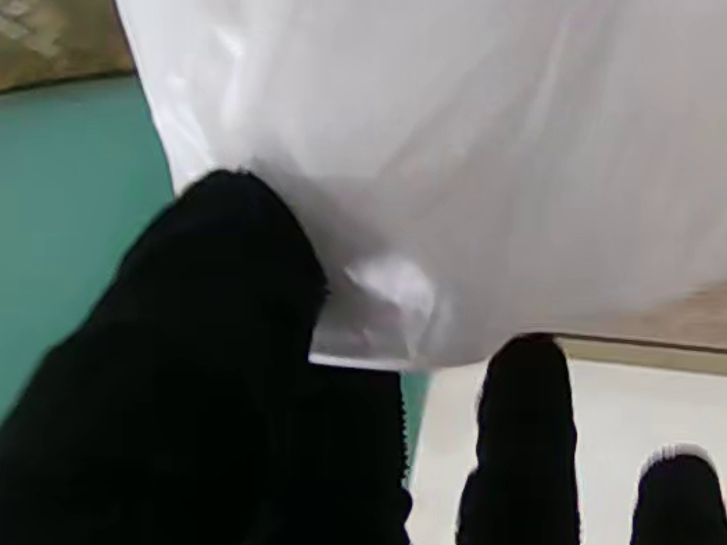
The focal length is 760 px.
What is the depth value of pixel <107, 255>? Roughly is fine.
About 25 centimetres.

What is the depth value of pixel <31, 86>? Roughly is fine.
About 34 centimetres.

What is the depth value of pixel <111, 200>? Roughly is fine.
About 27 centimetres.

